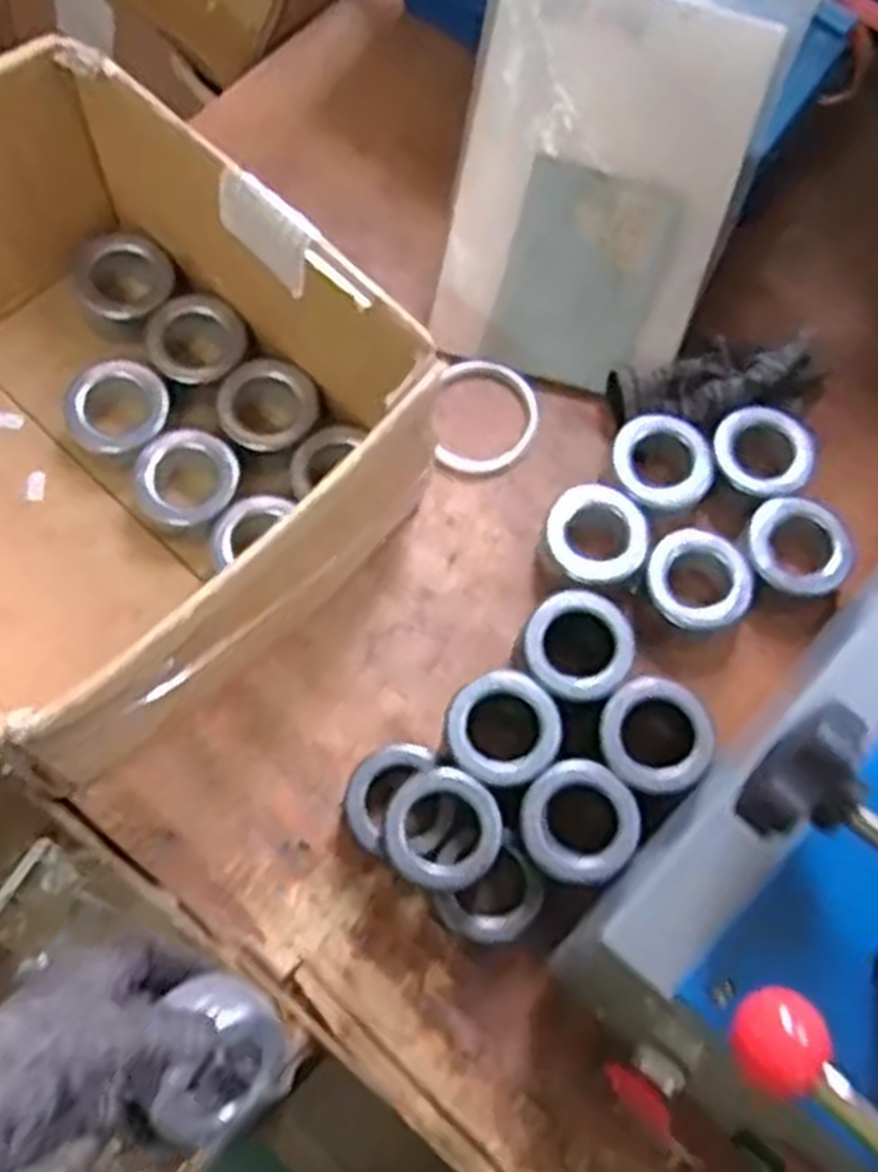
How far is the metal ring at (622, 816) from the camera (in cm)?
63.2
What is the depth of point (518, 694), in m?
0.64
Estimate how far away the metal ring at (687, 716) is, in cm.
64.8
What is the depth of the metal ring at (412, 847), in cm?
63.9
